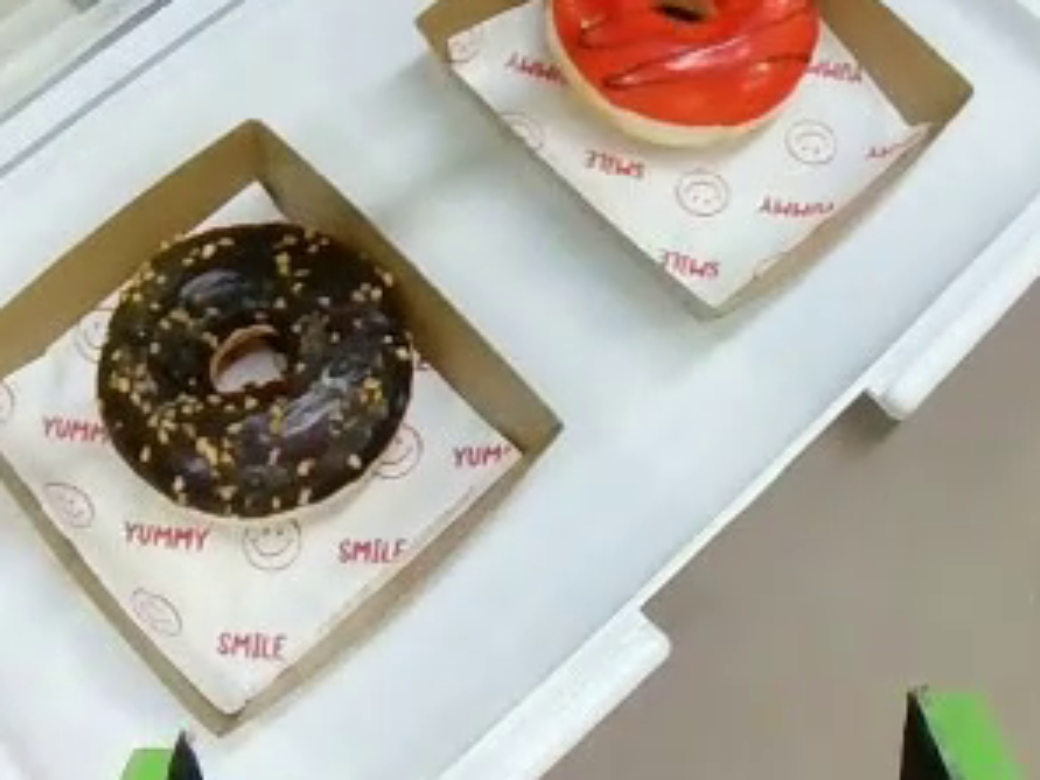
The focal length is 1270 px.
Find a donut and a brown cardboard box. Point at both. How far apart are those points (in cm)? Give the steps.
Donut: at (257, 449), depth ≈ 34.5 cm
Brown cardboard box: at (250, 152), depth ≈ 39.5 cm
Difference in the image plane ≈ 9.2 cm
Depth difference = 39.5 - 34.5 = 5.0 cm
Straight-line distance = √(difference in the image plane² + depth difference²) = √(9.2² + 5.0²) = 10.5 cm
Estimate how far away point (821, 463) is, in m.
0.393
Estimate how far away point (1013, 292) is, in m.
0.387
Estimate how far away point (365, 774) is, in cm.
34.6
